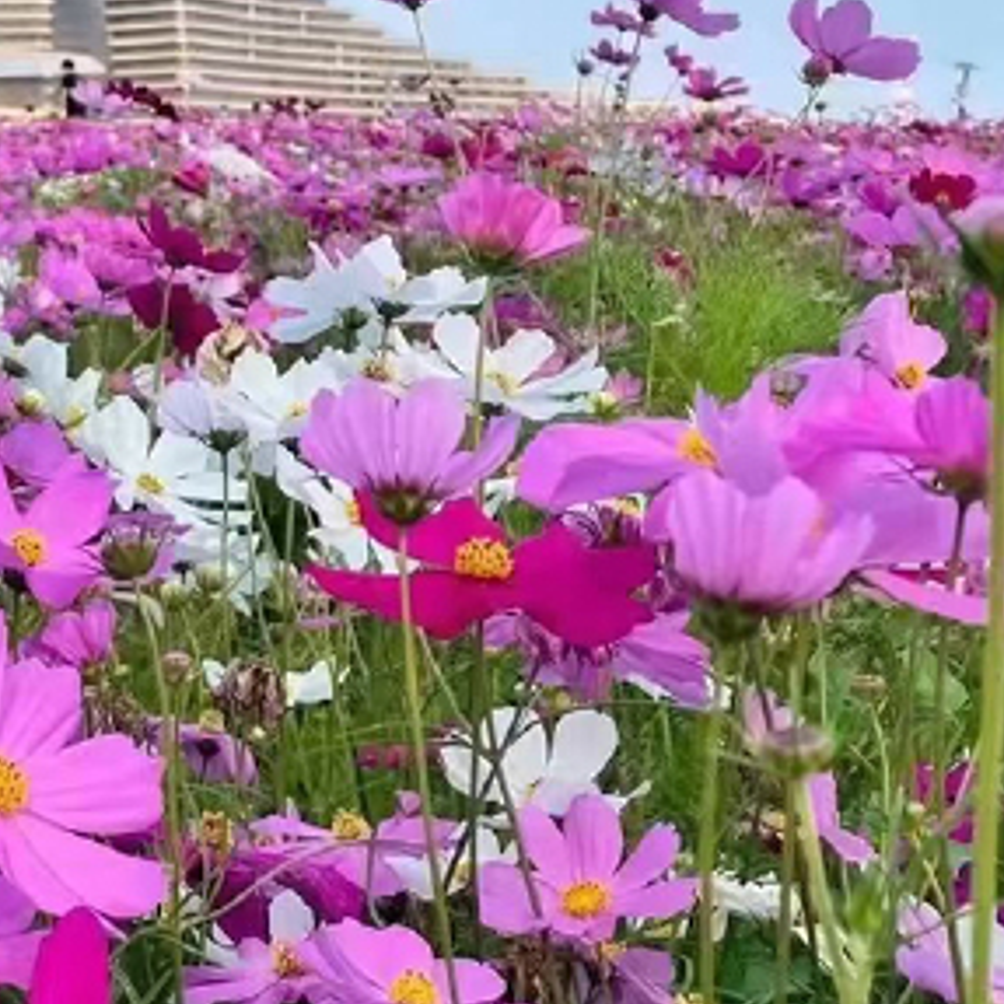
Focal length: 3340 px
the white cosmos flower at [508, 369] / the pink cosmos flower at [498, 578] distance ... 352 millimetres
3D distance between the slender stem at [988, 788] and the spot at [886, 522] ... 96 millimetres
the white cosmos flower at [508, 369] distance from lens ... 1233 millimetres
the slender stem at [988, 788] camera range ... 655 millimetres
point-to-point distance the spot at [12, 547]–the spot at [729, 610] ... 296 millimetres
